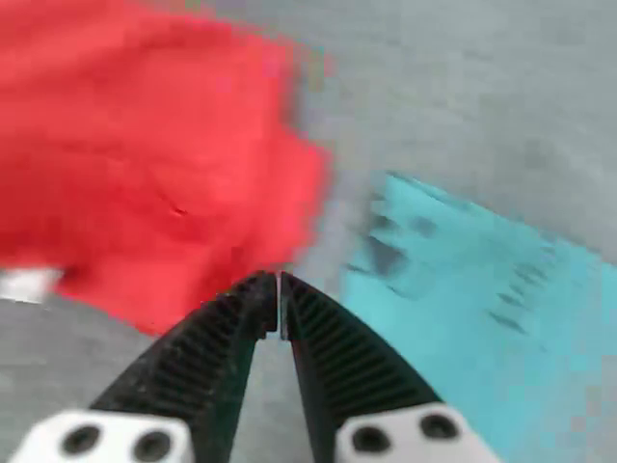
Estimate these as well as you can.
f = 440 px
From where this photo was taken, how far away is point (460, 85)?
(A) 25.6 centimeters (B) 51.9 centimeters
A

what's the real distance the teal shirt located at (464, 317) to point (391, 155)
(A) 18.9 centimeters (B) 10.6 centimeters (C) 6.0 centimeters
B

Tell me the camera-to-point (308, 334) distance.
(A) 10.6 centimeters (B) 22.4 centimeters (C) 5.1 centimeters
A

